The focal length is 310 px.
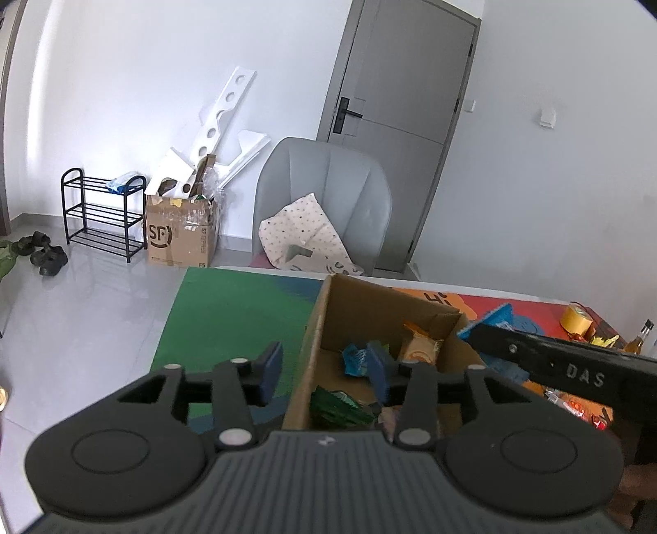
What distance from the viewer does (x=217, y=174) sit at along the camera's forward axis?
5.189ft

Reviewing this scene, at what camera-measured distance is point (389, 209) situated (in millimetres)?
1037

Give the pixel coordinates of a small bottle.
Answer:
(641, 340)

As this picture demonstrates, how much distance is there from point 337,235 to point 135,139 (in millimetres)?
1480

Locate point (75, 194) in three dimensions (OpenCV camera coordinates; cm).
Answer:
(-174.6, -56.5, 154.4)

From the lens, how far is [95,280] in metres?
1.385

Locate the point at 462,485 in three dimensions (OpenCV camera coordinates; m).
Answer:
(0.025, 0.039, 0.042)

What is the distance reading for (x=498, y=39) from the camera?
1235 millimetres

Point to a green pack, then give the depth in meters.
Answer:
[336, 406], 0.235 meters

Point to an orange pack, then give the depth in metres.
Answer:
(423, 344), 0.307 metres

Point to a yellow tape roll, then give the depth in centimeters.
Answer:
(575,319), 53.7 centimeters

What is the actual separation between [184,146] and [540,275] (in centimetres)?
199.9

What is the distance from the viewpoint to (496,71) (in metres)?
1.311

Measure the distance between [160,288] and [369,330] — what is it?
150.1 centimetres

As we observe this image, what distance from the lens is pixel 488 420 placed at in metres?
0.061

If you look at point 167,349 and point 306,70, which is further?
point 306,70

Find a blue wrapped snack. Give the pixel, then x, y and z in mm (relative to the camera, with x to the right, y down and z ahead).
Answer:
(355, 358), at (31, 88, 314)

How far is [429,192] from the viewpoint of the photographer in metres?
2.002

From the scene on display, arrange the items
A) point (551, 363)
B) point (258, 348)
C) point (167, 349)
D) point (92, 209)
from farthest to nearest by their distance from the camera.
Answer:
point (92, 209)
point (258, 348)
point (167, 349)
point (551, 363)

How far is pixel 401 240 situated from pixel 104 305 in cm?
195.8

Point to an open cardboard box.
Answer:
[324, 311]

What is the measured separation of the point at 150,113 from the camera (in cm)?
143.6

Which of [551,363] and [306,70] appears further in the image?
[306,70]
